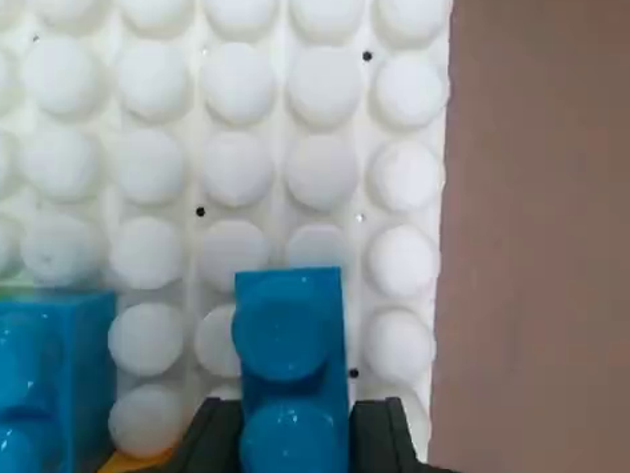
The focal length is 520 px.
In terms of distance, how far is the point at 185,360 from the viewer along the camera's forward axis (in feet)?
0.658

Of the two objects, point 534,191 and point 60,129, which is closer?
point 60,129

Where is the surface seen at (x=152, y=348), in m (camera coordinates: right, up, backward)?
(-0.060, -0.041, -0.189)

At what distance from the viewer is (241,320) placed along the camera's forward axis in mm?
119

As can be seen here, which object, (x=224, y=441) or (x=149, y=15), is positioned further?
(x=149, y=15)

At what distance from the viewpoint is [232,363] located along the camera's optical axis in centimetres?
18.9

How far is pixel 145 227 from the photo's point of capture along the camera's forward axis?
18.9cm

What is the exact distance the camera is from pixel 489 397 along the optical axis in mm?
226

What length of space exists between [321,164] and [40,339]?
4.23 inches

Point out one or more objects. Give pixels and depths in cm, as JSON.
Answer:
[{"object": "blue block", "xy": [288, 389], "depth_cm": 12.6}]

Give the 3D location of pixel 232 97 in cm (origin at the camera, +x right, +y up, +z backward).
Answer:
(-2.9, 4.9, -18.8)

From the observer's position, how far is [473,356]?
0.226 meters

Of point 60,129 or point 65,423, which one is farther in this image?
point 60,129

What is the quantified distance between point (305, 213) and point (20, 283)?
11.1 centimetres

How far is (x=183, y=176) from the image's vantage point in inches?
7.57

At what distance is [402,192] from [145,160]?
0.093m

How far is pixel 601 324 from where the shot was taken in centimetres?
22.5

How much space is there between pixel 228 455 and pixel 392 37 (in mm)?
151
